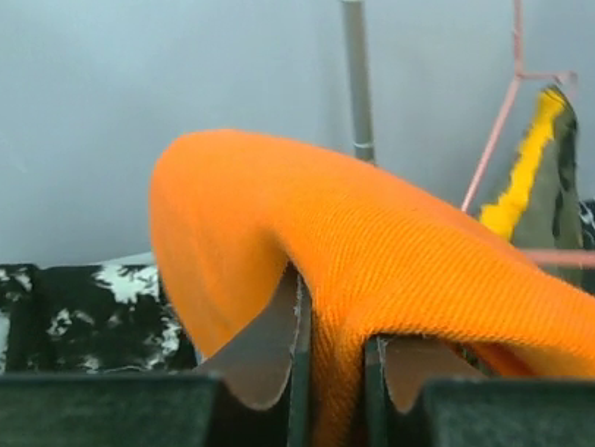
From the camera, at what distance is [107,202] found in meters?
0.81

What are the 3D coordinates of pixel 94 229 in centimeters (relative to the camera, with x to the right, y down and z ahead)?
(-28.5, 0.8, 83.6)

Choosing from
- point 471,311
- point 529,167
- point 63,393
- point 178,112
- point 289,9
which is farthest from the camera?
point 178,112

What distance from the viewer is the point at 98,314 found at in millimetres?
735

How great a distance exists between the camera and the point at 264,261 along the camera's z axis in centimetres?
14.8

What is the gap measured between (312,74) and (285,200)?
621 mm

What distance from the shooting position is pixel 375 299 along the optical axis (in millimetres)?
97

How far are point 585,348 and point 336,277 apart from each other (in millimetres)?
45

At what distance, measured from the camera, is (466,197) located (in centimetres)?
83.5

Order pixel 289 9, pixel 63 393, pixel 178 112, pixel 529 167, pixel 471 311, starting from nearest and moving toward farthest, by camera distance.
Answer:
pixel 63 393 → pixel 471 311 → pixel 529 167 → pixel 289 9 → pixel 178 112

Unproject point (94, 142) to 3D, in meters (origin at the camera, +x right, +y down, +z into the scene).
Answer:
(-0.260, -0.104, 0.757)

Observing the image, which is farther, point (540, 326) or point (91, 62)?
point (91, 62)

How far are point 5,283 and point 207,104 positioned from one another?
330 mm

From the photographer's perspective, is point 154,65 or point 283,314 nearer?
point 283,314

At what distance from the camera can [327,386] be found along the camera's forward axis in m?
0.10

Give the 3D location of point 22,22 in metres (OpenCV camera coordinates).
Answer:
(-0.308, -0.226, 0.662)

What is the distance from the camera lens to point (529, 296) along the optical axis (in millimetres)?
97

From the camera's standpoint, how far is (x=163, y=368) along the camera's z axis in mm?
685

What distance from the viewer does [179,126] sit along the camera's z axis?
75.4 centimetres

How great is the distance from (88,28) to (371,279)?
0.67 m

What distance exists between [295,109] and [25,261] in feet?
1.48

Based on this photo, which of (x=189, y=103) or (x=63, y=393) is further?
(x=189, y=103)

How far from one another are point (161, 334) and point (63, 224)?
22.9 centimetres
